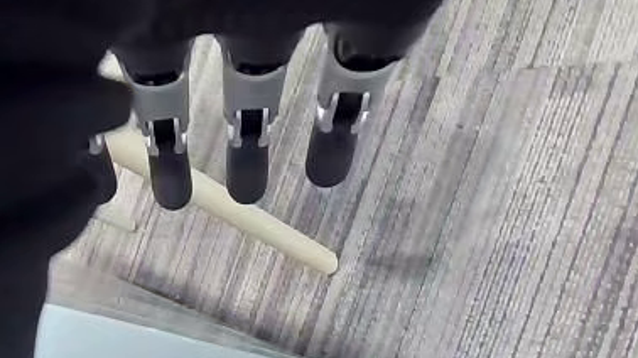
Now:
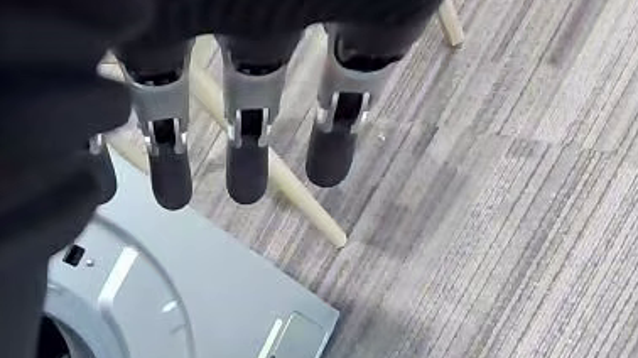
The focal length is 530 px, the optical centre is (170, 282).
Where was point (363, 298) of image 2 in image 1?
[373, 345]
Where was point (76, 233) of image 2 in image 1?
on the gripper
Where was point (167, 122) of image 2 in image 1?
on the gripper
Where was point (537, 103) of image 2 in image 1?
[584, 7]
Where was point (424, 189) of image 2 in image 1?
[435, 171]
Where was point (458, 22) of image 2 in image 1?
out of view
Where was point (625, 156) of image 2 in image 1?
out of view
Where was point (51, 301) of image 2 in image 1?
out of view
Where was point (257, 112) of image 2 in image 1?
on the gripper
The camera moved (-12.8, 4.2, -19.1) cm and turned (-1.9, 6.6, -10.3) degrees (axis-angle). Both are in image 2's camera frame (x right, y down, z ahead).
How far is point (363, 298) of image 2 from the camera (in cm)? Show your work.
Same point in image 1: (373, 345)
Lens distortion: small
Corrected for the turn = (373, 345) rotated by (1.9, -6.6, 10.3) degrees = (293, 354)
Disparity in x = 293 - 363 = -70 px
Pixels from centre = 293 - 170 = 123 px
Depth = (focal length × move right - pixels from centre × move ahead) / disparity = (530 × (-12.8) - 123 × (-19.1)) / (-70) = (-6784 - (-2349.3)) / (-70) = -4434.7 / (-70) = 63.4 cm
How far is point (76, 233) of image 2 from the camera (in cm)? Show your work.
Same point in image 1: it moves with the camera, so can't triangulate
Depth ≈ 6.8 cm
